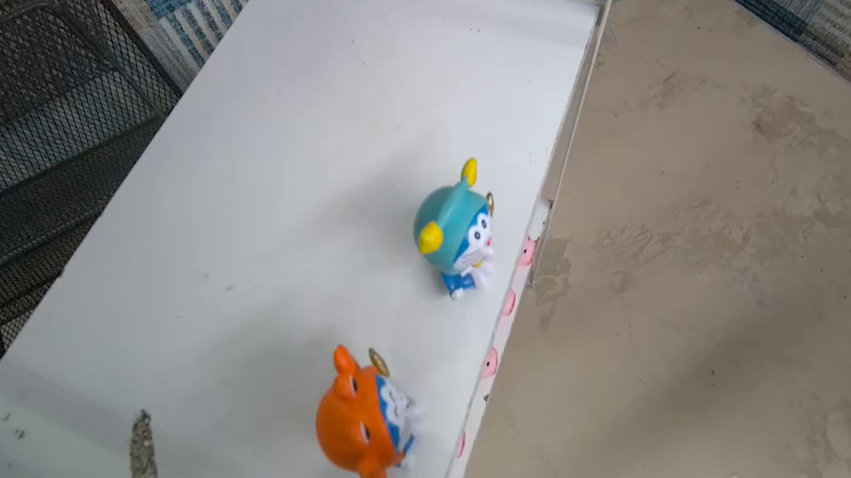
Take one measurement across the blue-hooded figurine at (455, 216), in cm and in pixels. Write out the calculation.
Real size ≈ 3.0 cm
Opposite edges: (436, 189), (488, 263)
Apparent size = √((488 - 436)² + (263 - 189)²) = 90 px
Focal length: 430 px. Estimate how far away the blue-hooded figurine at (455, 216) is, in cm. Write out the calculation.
Distance from the camera = focal length × real size / apparent size = 430 × 3.0 / 90 = 14.3 cm
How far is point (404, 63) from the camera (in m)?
0.23
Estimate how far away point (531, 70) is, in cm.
21.4
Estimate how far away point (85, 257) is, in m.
0.20
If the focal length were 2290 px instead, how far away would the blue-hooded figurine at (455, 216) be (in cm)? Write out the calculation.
Distance from the camera = focal length × real size / apparent size = 2290 × 3.0 / 90 = 76.3 cm
